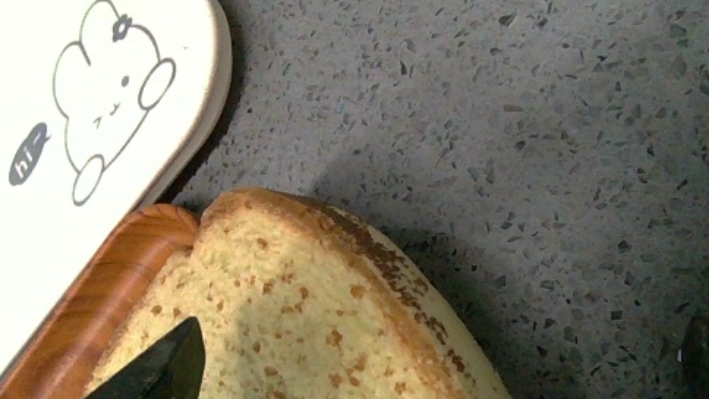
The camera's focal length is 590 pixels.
The gripper tips — how far from the wooden tray @ (47,380)?
16.2 cm.

